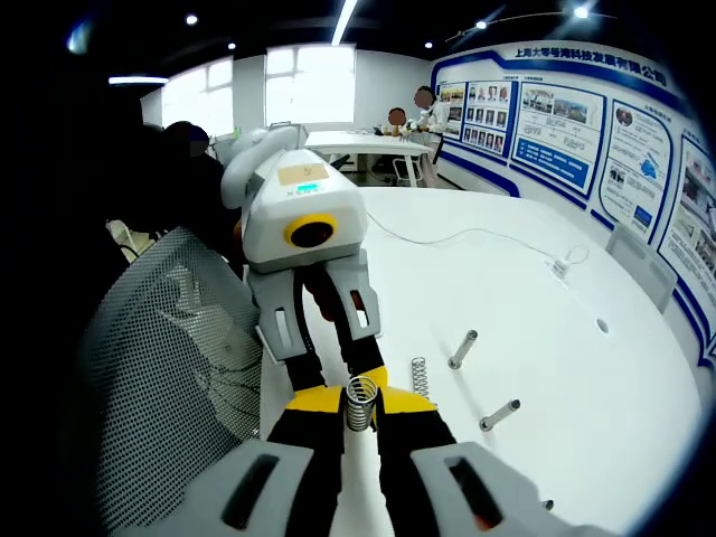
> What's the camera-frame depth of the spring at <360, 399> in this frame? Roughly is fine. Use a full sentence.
The camera sees the spring at <360, 399> at a depth of 122 millimetres.
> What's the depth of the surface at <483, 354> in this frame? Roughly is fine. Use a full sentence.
The camera sees the surface at <483, 354> at a depth of 261 millimetres.
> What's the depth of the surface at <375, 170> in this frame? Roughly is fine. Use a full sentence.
The camera sees the surface at <375, 170> at a depth of 2624 millimetres.
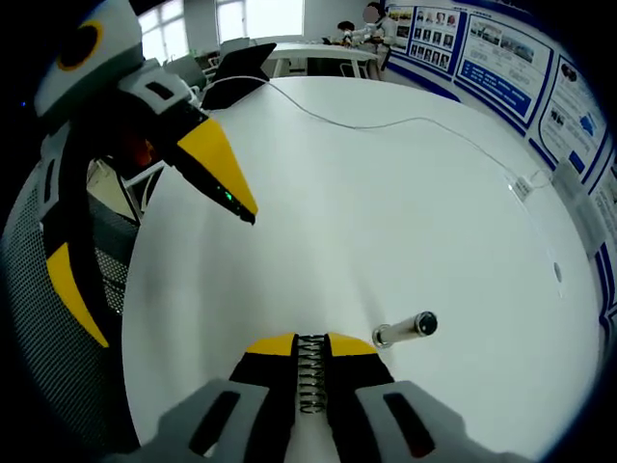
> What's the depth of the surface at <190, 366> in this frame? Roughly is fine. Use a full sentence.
The camera sees the surface at <190, 366> at a depth of 104 millimetres.
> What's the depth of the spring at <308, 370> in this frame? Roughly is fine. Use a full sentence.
The camera sees the spring at <308, 370> at a depth of 97 millimetres.
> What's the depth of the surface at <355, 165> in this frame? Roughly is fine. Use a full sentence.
The camera sees the surface at <355, 165> at a depth of 217 millimetres.
